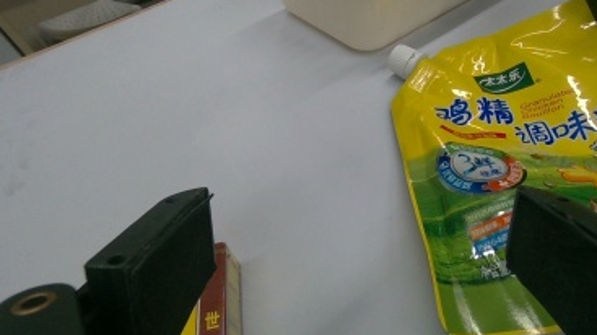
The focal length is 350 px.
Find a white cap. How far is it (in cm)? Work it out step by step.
Pixel: (404, 57)
Edges: (393, 71), (412, 49)
Apparent size = sqrt((412 - 393)**2 + (71 - 49)**2) = 29 px
Actual size ~ 1.9 cm
Distance from the camera = focal length * actual size / apparent size = 350 * 1.9 / 29 = 22.9 cm
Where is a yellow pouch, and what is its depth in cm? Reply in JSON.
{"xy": [531, 106], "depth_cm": 20.9}
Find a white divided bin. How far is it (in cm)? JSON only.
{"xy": [366, 17], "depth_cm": 24.5}
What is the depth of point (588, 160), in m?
0.179
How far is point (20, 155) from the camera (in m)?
0.252
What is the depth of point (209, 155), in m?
0.229
